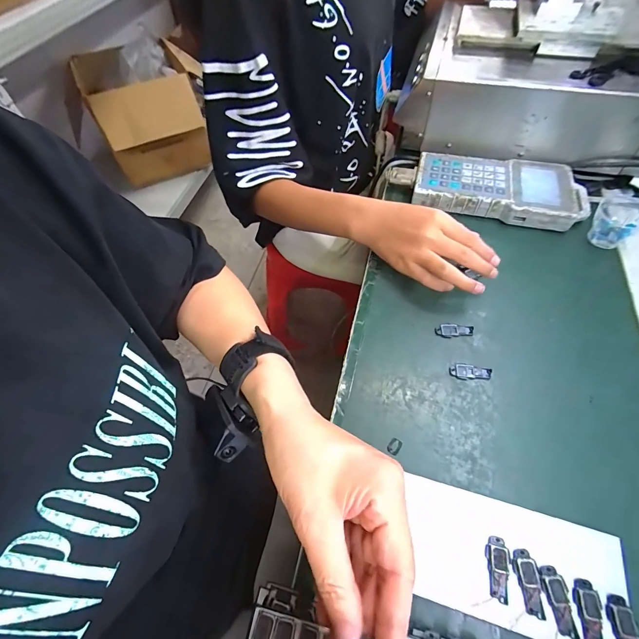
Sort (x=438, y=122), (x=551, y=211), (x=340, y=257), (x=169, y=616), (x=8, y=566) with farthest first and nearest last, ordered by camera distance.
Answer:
(x=340, y=257) → (x=438, y=122) → (x=551, y=211) → (x=169, y=616) → (x=8, y=566)

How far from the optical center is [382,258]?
0.402 m

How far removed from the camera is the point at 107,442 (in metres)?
0.192

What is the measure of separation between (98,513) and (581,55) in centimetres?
69.1

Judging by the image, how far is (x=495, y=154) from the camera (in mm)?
479

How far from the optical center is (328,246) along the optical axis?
0.658 metres

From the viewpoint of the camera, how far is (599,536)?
257mm

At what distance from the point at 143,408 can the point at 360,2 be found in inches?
23.47

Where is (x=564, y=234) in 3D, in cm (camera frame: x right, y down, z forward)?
(31.8, -11.0, 42.9)

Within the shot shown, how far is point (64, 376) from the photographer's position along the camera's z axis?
0.177 metres

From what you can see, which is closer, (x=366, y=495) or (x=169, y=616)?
(x=366, y=495)

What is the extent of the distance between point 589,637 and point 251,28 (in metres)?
0.635

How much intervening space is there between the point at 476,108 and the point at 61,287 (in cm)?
51.0

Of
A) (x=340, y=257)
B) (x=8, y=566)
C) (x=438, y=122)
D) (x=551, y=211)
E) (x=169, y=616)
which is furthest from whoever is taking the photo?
(x=340, y=257)

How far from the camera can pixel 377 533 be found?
175mm

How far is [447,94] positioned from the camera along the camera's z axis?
17.15 inches

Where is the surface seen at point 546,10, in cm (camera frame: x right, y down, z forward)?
(29.2, -39.7, 42.5)

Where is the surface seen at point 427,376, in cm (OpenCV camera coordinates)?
(11.1, 5.8, 33.8)

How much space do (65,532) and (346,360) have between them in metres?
0.250

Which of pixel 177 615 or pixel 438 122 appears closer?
pixel 177 615

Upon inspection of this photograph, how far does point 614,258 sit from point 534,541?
0.350 metres

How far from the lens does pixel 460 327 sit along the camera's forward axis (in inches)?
14.29

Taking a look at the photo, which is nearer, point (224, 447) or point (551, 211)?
point (224, 447)
